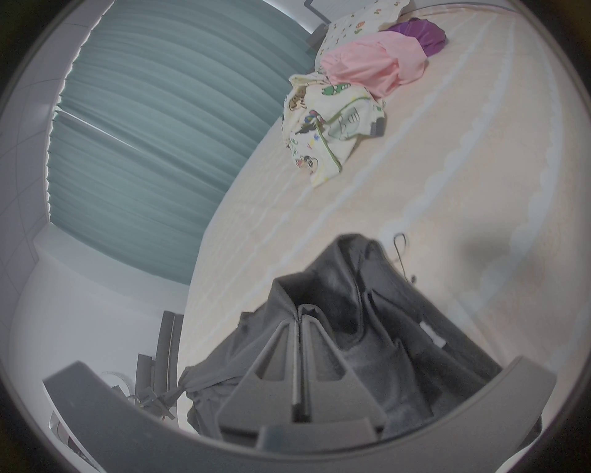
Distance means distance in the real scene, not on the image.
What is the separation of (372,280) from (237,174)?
161.5 centimetres

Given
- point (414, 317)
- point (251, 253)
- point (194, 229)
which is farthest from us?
point (194, 229)

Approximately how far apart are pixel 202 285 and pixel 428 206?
2.412 feet

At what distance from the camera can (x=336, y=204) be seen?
18.0 cm

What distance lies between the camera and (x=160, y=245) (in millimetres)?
1635

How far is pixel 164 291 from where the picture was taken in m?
1.767

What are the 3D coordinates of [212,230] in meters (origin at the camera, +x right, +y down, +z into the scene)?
(-0.517, -0.036, 0.936)

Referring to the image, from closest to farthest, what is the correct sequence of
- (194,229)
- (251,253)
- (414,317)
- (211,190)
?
1. (414,317)
2. (251,253)
3. (211,190)
4. (194,229)

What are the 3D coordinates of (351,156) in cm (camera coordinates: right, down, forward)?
(7.5, -10.7, 19.3)

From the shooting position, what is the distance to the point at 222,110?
106.7cm

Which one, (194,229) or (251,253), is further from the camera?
(194,229)

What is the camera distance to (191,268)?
2037mm

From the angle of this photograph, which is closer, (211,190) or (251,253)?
(251,253)

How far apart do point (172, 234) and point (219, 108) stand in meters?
1.469

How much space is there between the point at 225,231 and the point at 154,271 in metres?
2.178

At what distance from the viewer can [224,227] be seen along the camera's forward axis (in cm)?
64.0

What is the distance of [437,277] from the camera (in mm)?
81

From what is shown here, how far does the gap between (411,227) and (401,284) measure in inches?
1.75

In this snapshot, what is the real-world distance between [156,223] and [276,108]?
175.9 cm

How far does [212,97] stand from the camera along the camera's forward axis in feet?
3.204

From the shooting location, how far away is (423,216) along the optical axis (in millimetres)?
101

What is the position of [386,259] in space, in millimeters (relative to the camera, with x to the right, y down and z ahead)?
(68, 17, 109)

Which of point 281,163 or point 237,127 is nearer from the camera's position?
point 281,163
